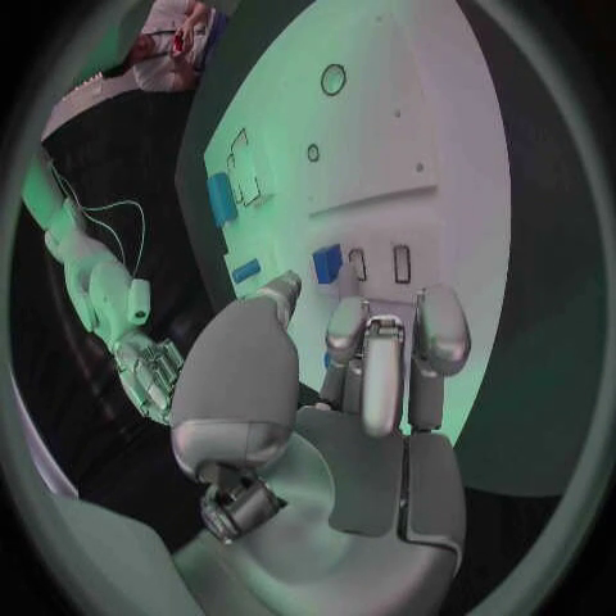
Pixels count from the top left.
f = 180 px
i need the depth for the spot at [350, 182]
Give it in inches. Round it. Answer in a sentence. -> From where the picture was taken, the spot at [350, 182] is about 5 inches away.
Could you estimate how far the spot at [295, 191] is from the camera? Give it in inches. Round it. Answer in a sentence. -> As far as I can tell, the spot at [295, 191] is 6 inches from the camera.
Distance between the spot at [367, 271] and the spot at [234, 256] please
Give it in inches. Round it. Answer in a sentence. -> Between the spot at [367, 271] and the spot at [234, 256], the distance is 9 inches.
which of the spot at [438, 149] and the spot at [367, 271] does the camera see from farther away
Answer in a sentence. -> Of the pair the spot at [438, 149] and the spot at [367, 271], the one farther out is the spot at [367, 271].
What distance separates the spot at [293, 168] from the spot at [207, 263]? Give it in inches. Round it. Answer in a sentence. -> The estimated distance from the spot at [207, 263] to the spot at [293, 168] is 16 inches.
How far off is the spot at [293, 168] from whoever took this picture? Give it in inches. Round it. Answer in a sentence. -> Measured from the camera, the spot at [293, 168] is 6 inches away.
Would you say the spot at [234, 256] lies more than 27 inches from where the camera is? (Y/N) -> N
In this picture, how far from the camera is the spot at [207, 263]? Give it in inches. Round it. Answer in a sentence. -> Looking through the camera, the spot at [207, 263] is about 18 inches away.
